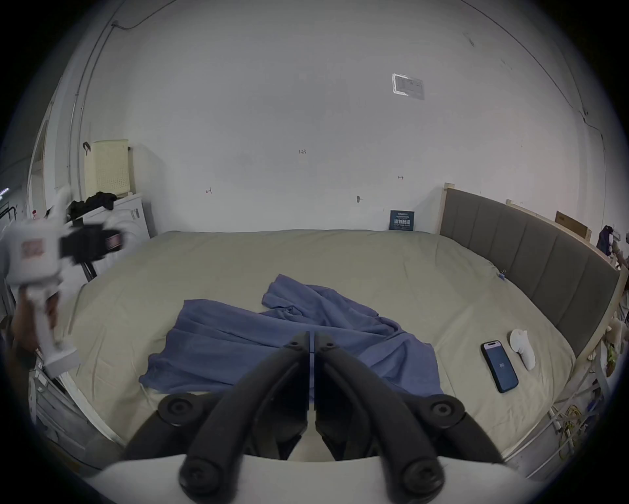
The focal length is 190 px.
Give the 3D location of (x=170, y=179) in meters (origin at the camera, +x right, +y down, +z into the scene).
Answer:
(-1.059, -0.535, 1.031)

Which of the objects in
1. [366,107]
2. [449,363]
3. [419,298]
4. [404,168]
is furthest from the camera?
[404,168]

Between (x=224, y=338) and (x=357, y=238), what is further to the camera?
(x=357, y=238)

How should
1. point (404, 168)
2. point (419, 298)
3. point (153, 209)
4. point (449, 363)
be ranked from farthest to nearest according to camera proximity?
point (153, 209) → point (404, 168) → point (419, 298) → point (449, 363)

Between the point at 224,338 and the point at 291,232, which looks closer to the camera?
the point at 224,338

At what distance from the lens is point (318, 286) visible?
0.55 metres

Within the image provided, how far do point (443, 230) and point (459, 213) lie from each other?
0.18m

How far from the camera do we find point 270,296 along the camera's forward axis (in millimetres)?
504

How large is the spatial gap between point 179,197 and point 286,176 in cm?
82.5

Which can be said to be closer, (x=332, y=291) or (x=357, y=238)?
(x=332, y=291)

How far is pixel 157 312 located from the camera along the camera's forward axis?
41.2cm

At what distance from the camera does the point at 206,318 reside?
0.39 metres

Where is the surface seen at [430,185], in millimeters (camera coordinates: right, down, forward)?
(771, -446, 1036)

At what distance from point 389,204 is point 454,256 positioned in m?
0.54

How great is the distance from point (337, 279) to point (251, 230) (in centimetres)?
80.1

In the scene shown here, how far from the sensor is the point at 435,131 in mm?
881

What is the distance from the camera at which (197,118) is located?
86.3 centimetres

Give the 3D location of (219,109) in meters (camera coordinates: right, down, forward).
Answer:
(-0.601, -0.905, 0.852)

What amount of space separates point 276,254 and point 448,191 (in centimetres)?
109.3

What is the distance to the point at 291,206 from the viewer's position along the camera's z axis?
112.2 centimetres

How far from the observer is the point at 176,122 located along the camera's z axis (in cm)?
85.4

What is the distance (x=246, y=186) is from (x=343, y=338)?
1050mm

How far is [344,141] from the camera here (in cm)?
95.7
